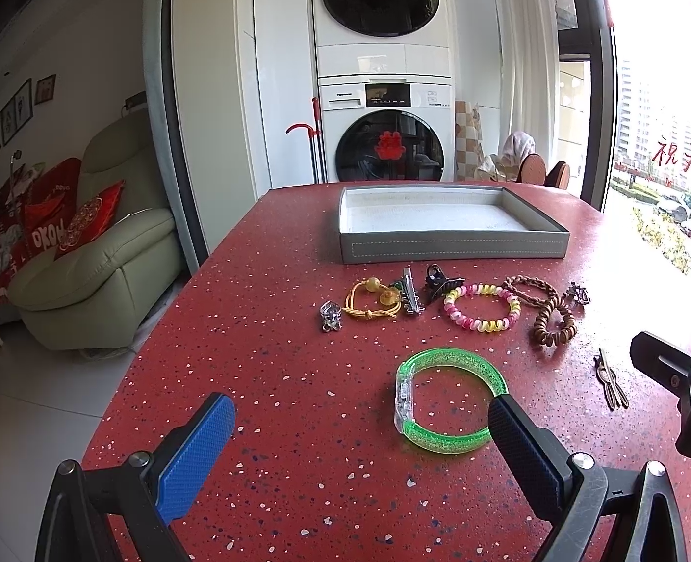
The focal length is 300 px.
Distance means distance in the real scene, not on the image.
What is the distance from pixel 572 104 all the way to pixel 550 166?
0.399 m

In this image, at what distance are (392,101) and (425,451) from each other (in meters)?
1.355

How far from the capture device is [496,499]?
11.2cm

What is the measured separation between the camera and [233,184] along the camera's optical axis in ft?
3.488

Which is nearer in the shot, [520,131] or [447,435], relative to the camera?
[447,435]

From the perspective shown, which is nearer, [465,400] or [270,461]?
[270,461]

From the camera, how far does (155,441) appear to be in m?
0.159

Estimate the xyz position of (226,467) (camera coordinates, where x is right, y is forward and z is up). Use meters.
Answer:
(-0.072, 0.145, -0.108)

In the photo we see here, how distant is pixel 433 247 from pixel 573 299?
16.6 centimetres

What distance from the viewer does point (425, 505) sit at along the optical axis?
0.388 ft

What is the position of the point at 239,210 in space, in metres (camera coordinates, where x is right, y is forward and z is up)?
(-0.417, 1.116, 0.281)

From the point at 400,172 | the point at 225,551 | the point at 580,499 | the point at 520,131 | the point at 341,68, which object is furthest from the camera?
the point at 400,172

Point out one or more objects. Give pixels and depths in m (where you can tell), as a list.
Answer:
- grey stitched tray (450, 252): 0.324 m
- red speckled tabletop (308, 488): 0.133 m
- translucent green glitter plastic bangle (447, 398)

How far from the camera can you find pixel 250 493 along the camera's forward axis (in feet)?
0.430

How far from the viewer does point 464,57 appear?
116.0 centimetres

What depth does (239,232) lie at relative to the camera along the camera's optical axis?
0.468m

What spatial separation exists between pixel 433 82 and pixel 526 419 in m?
1.430

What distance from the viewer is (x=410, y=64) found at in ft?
3.481
